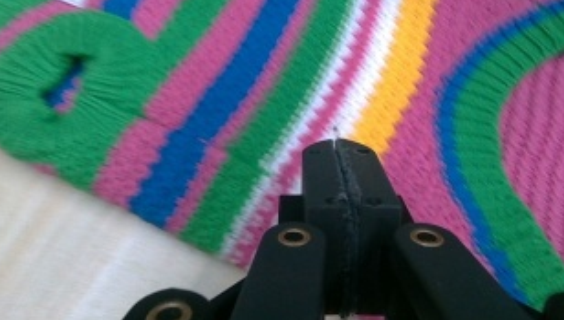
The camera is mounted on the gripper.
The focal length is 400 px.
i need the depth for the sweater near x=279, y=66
6.1 inches

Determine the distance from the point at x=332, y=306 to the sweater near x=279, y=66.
3.9 inches

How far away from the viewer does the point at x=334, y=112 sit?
5.8 inches

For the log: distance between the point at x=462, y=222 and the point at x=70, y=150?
5.4 inches

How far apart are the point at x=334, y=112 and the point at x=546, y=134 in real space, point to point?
3.1 inches

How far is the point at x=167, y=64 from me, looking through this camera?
6.1 inches

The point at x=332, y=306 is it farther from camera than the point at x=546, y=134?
no

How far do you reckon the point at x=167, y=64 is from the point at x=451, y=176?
4.4 inches

